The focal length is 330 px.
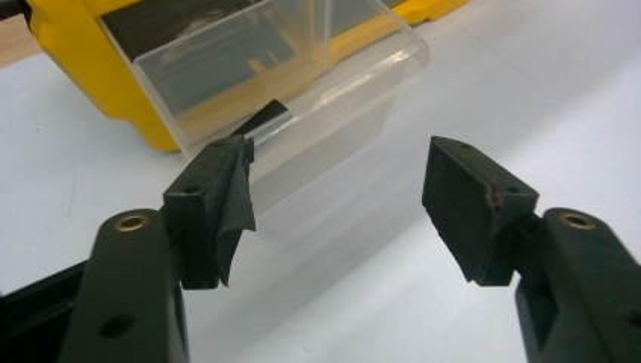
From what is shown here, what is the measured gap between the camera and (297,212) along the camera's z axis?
223 mm

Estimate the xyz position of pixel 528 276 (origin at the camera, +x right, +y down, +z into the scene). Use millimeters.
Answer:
(48, 22, 75)

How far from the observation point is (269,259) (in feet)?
0.68

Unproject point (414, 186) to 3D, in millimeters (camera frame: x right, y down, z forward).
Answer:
(67, 3, 232)

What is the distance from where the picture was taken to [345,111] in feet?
0.46

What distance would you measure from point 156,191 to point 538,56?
337 mm

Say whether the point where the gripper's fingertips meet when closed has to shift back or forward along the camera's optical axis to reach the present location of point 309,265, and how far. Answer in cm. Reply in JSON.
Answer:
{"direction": "forward", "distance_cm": 9.9}

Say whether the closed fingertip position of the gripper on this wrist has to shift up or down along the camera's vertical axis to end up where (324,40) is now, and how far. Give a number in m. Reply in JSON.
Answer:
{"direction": "up", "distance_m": 0.089}

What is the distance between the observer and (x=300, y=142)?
0.14 meters

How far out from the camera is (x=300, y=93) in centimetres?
25.1

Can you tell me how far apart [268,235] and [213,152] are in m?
0.12

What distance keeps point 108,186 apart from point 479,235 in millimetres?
240

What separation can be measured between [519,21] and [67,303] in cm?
38.6

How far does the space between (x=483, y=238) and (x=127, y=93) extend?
182mm

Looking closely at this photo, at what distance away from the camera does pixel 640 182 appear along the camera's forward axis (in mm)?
236

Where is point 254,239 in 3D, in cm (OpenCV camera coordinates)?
(-4.3, 3.8, 21.4)

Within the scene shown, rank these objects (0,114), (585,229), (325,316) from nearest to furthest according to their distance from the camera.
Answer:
(585,229) < (325,316) < (0,114)

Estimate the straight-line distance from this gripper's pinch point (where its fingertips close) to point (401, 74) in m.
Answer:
0.07

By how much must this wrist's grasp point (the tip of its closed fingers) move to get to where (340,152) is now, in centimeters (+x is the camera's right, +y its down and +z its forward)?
(0.9, -1.6, 12.0)

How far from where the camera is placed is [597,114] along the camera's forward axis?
26.3 cm

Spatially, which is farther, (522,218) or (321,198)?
(321,198)

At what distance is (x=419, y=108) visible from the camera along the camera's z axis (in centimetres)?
26.4

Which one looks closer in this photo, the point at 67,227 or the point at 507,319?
the point at 507,319

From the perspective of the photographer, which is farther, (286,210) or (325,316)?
(286,210)

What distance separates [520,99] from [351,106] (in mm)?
201

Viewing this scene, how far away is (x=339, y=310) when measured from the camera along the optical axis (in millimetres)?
195

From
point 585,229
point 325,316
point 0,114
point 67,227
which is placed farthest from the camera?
point 0,114
